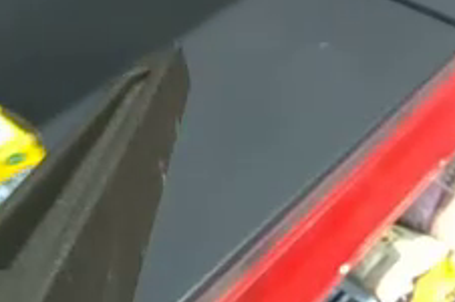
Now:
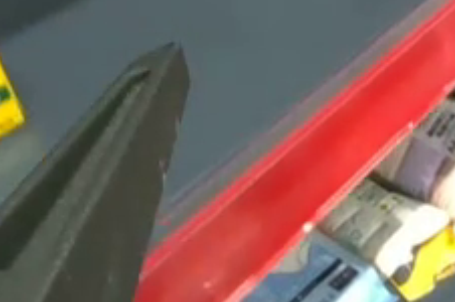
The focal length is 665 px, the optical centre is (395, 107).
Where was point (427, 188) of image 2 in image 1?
[426, 220]
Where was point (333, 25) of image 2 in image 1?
[339, 111]
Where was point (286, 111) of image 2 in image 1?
[299, 199]
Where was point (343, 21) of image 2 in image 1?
[348, 107]
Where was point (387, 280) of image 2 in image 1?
out of view
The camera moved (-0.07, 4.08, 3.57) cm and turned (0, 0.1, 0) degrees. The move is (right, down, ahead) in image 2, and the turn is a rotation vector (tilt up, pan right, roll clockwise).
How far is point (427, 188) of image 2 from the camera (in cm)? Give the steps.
In image 1: (426, 220)
Lens distortion: small
Without the rotation = (426, 220) rotated by (0, -0.1, 0) degrees = (425, 220)
Parallax in y = 220 − 188 = 32 px
Pixels from centre = 220 − 107 = 113 px
Depth = (focal length × move down − pixels from centre × move ahead) / parallax = (665 × 4.08 − 113 × 3.57) / 32 = (2713.2 − 403.41) / 32 = 2309.79 / 32 = 72.2 cm
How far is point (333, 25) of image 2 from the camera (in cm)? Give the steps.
In image 1: (339, 111)
Lens distortion: small
Without the rotation = (339, 111) rotated by (0, -0.1, 0) degrees = (338, 111)
Parallax in y = 111 − 25 = 86 px
Pixels from centre = 111 − 107 = 4 px
Depth = (focal length × move down − pixels from centre × move ahead) / parallax = (665 × 4.08 − 4 × 3.57) / 86 = (2713.2 − 14.28) / 86 = 2698.92 / 86 = 31.4 cm
